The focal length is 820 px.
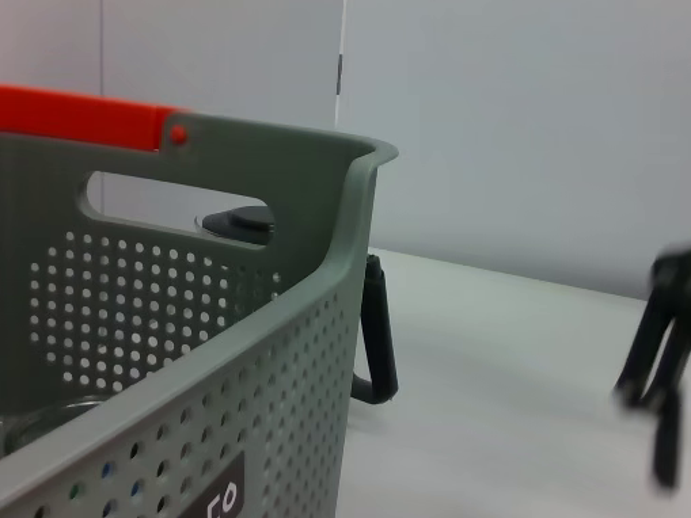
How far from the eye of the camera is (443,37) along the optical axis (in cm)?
83.3

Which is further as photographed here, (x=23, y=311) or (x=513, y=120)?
(x=513, y=120)

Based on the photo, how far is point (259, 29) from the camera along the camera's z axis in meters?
0.897

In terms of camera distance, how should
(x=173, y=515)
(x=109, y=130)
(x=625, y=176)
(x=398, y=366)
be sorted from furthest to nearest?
(x=625, y=176) → (x=398, y=366) → (x=109, y=130) → (x=173, y=515)

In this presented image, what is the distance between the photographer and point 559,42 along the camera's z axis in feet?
2.608

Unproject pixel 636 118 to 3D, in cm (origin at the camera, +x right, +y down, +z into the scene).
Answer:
(27.8, -13.5, 78.8)

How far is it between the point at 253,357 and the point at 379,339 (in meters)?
0.247

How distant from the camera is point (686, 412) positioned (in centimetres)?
56.4

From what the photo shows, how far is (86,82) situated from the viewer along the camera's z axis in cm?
96.2

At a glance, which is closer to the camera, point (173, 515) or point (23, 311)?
point (173, 515)

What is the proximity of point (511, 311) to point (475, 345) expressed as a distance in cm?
9.6

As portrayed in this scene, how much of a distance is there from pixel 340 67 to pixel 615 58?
27.9 cm

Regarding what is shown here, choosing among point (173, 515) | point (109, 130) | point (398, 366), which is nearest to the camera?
point (173, 515)

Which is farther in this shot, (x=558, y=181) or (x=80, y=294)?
(x=558, y=181)

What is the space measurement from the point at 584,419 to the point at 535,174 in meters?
0.351

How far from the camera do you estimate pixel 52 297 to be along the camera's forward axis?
17.65 inches

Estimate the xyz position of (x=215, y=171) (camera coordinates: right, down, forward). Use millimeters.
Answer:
(-64, -43, 408)

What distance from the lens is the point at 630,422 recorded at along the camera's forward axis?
0.543 meters

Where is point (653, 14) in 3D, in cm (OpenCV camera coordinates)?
(28.4, -22.7, 76.1)

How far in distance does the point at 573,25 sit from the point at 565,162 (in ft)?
0.430

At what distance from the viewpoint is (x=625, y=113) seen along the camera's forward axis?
2.592 ft

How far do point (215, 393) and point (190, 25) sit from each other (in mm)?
770

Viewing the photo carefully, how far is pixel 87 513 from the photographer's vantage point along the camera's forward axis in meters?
0.186
